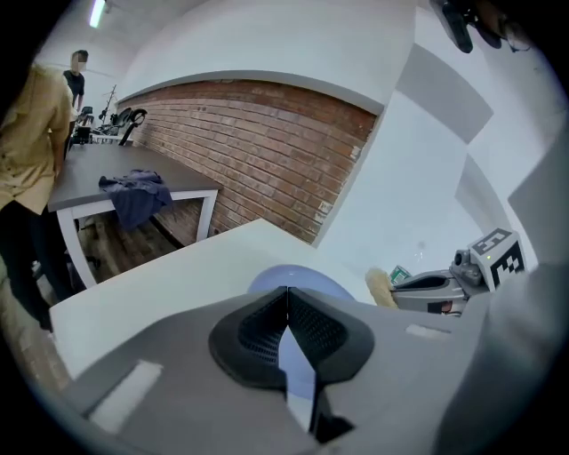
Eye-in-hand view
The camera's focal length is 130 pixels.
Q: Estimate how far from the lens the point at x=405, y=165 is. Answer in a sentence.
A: From the lens, the point at x=405, y=165 is about 14.1 in away.
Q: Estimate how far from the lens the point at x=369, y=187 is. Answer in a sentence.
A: From the lens, the point at x=369, y=187 is about 16.5 in away.
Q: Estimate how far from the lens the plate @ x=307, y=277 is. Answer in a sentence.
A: From the lens, the plate @ x=307, y=277 is about 11.7 in away.
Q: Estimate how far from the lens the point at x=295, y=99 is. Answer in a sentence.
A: From the lens, the point at x=295, y=99 is about 22.1 in away.
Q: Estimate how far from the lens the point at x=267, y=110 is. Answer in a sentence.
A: From the lens, the point at x=267, y=110 is about 24.1 in away.
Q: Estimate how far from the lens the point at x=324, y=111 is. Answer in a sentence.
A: From the lens, the point at x=324, y=111 is about 21.5 in away.
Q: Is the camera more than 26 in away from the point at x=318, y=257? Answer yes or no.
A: no
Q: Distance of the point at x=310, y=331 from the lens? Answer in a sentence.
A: From the viewpoint of this photo, the point at x=310, y=331 is 3.0 in away.
